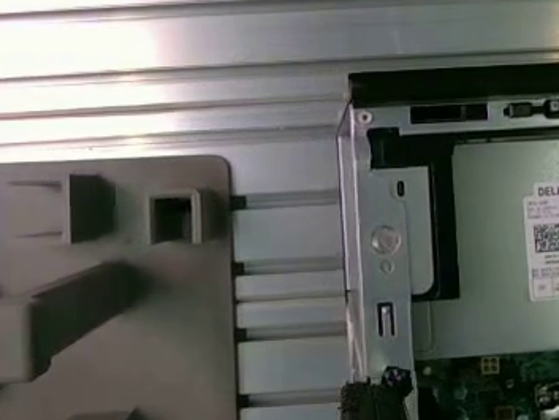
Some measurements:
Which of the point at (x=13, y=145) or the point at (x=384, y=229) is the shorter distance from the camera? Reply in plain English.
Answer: In the depth comparison of the point at (x=13, y=145) and the point at (x=384, y=229), the closer one is the point at (x=384, y=229).
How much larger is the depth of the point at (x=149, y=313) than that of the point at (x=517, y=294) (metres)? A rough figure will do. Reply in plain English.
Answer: Taking the point at (x=517, y=294) as the reference, the point at (x=149, y=313) is farther away by 0.16 m.
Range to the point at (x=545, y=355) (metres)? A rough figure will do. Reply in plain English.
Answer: Seen from the camera, the point at (x=545, y=355) lies at a depth of 0.36 m.
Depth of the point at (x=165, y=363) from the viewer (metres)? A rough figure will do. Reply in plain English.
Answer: The z-distance from the camera to the point at (x=165, y=363) is 0.39 m.
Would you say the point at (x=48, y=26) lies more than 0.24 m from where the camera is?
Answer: yes
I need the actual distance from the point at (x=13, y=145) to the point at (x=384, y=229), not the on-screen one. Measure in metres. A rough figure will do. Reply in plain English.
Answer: In the real scene, the point at (x=13, y=145) and the point at (x=384, y=229) are separated by 0.27 m, point to point.
